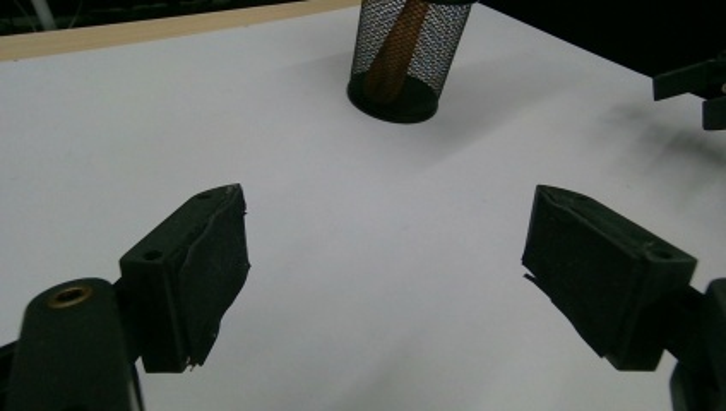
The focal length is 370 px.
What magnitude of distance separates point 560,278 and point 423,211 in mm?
156

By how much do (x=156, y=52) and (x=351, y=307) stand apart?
0.977 feet

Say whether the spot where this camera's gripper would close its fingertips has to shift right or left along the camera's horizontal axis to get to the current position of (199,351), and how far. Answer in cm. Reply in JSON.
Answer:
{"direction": "left", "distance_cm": 4.4}

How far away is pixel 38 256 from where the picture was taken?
0.584 feet

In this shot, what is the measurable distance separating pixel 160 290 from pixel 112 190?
0.183 metres

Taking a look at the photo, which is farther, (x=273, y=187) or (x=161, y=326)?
(x=273, y=187)

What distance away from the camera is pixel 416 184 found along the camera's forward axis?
261mm

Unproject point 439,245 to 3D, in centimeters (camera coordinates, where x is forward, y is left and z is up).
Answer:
(22.5, -4.6, -2.4)

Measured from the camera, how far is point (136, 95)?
281 millimetres

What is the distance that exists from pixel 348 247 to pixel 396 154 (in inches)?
3.84

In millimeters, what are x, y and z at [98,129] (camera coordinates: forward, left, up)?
(248, 178, 51)

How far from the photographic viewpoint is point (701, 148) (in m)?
0.368

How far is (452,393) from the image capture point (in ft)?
0.541

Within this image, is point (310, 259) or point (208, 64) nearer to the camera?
point (310, 259)

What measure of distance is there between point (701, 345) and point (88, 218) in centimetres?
24.6

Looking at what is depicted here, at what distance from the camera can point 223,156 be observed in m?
0.249

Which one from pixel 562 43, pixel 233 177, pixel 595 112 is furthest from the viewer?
pixel 562 43

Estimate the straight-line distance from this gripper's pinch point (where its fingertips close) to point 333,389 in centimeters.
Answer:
9.2

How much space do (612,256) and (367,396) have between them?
0.396ft

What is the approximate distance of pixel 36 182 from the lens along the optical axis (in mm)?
209

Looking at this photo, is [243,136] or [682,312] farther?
[243,136]

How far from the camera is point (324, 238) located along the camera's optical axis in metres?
0.214

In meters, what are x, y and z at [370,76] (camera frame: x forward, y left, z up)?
(0.295, -0.006, 0.103)

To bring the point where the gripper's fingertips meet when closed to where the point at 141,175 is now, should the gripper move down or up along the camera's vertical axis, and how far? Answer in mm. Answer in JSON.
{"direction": "up", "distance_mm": 20}

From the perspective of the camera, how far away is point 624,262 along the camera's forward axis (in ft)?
0.233

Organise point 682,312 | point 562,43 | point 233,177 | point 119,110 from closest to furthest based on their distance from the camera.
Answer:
point 682,312, point 233,177, point 119,110, point 562,43

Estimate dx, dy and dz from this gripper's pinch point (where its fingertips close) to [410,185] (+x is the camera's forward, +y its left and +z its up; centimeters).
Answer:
(14.7, -2.3, 1.6)
